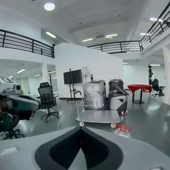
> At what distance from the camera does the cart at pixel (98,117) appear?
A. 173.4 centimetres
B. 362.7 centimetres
A
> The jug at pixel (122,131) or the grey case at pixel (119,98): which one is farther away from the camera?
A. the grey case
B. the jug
A
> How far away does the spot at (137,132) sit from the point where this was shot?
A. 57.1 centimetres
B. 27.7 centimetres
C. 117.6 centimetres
C
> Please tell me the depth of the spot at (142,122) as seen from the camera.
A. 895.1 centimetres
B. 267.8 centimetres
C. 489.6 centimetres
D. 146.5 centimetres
D
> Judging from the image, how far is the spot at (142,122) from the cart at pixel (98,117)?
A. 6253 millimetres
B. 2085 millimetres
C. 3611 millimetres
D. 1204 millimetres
D
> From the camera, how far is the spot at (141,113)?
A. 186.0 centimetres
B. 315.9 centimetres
A
